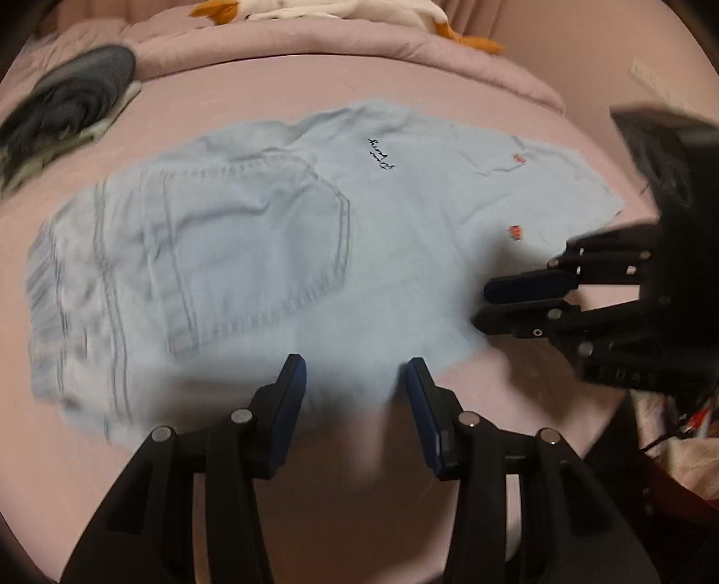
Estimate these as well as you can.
Which is the closer of the two, the pink bed seen at (405, 83) or the back pocket seen at (254, 243)?
(A) the back pocket
(B) the pink bed
=> A
Give me the depth of the light blue denim pants seen at (277, 251).
(A) 13.2cm
(B) 25.8cm
=> A
How far away from the viewer does the spot at (439, 172) sit?
(A) 5.3cm
(B) 12.9cm
(C) 8.2cm
(D) 20.1cm
=> D
Guess how far the spot at (589, 353) is from the lens.
(A) 7.8cm
(B) 4.2cm
(C) 2.2cm
=> A
